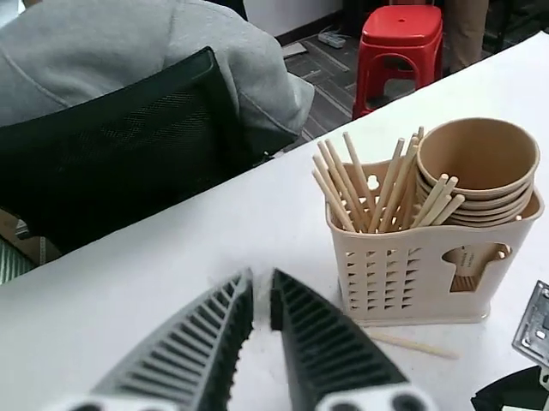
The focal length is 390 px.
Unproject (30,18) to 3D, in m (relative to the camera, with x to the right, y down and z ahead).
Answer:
(-0.298, -0.229, 0.469)

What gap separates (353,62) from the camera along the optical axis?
6.626 ft

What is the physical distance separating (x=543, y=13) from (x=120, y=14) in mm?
2252

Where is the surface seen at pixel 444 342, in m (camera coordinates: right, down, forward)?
(0.159, 0.129, 0.366)

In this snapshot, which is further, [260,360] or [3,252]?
[3,252]

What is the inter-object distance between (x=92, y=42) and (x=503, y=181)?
46.4 cm

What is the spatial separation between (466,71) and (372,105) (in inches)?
45.15

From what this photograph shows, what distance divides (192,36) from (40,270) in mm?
386

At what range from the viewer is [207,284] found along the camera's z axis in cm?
46.7

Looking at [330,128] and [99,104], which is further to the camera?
[330,128]

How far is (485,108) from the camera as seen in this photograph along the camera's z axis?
556mm

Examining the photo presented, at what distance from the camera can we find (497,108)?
1.810ft

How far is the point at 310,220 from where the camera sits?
50.1 centimetres

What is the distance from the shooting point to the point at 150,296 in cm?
47.3

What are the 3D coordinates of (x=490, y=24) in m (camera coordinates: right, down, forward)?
(1.067, -0.906, 1.929)

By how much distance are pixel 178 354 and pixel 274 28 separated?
233.5 centimetres

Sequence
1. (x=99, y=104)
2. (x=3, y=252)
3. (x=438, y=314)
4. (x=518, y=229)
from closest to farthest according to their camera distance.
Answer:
1. (x=518, y=229)
2. (x=438, y=314)
3. (x=99, y=104)
4. (x=3, y=252)

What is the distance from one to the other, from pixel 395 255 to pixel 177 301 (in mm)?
277

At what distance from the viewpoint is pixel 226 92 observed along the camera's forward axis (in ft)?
1.842

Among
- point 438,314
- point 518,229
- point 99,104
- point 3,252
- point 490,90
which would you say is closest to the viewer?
point 518,229

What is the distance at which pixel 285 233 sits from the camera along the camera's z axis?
19.51 inches

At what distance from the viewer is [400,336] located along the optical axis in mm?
378

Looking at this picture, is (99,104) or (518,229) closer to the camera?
(518,229)
